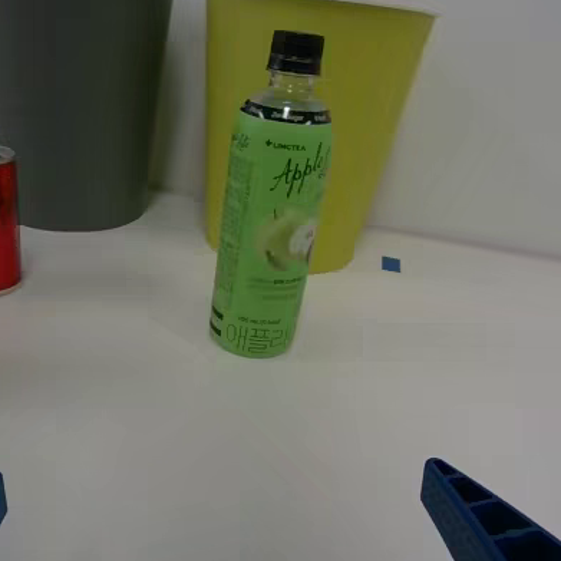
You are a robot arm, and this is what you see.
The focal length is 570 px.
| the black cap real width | 28 millimeters |
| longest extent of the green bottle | 205 millimeters |
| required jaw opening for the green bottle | 60 millimeters |
